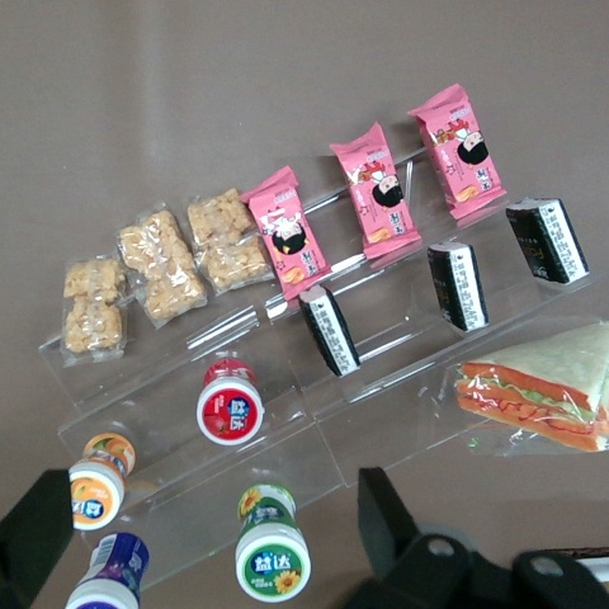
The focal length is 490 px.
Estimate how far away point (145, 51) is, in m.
0.522
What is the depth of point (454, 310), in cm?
43.3
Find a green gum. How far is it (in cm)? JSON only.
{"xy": [273, 547], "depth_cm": 35.4}
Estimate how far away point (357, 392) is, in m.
0.577
